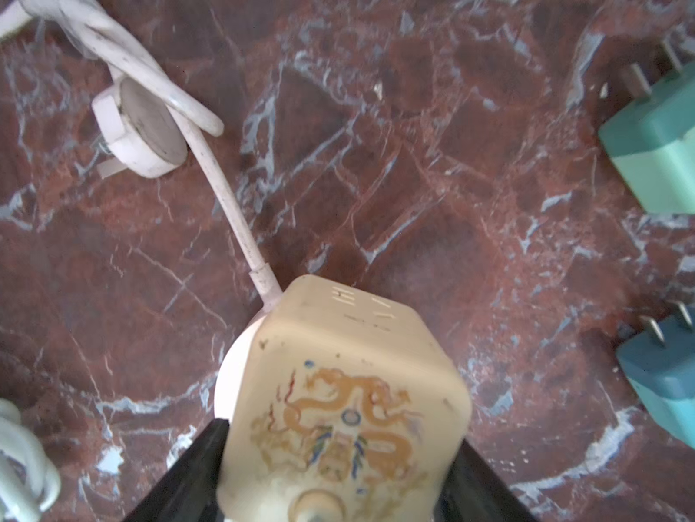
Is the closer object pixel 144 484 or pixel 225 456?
pixel 225 456

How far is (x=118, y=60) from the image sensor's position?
12.1cm

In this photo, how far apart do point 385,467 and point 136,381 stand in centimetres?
16.1

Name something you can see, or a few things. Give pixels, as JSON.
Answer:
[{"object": "pale teal adapter", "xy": [686, 135]}]

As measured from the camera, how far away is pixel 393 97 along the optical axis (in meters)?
0.144

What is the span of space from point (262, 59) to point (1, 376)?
0.231 m

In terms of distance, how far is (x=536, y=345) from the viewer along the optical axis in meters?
0.162

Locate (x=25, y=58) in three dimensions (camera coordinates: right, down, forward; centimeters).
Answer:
(-16.5, -9.7, 13.8)

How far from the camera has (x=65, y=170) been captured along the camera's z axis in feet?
0.480

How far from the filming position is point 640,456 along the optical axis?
0.172 meters

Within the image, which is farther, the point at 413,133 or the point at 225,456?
the point at 413,133

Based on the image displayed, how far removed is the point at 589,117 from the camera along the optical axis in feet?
0.480

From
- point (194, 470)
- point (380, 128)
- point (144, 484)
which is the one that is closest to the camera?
point (194, 470)

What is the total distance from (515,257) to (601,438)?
107mm

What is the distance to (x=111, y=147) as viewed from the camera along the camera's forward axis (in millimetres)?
118

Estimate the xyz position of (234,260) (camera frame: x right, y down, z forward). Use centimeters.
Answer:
(-6.1, 0.0, 15.4)

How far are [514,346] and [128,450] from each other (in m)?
0.232

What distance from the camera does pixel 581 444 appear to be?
17.1 centimetres
